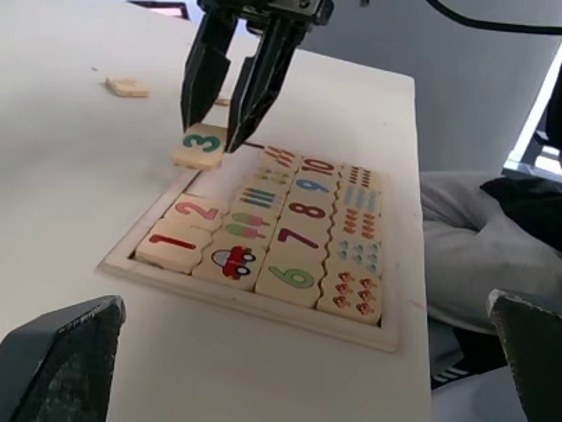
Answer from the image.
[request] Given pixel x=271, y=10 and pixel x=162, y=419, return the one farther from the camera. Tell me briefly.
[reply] That's pixel x=271, y=10.
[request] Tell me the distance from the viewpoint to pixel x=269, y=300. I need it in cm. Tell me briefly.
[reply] Roughly 23.2 centimeters from the viewpoint.
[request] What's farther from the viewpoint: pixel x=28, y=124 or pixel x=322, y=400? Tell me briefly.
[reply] Pixel x=28, y=124, it's more distant.
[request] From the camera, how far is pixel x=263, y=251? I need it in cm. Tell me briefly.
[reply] Roughly 26.3 centimeters.
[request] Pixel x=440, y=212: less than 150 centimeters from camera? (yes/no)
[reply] Yes
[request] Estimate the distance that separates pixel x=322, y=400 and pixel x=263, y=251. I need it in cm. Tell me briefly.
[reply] It's about 9.0 centimeters.
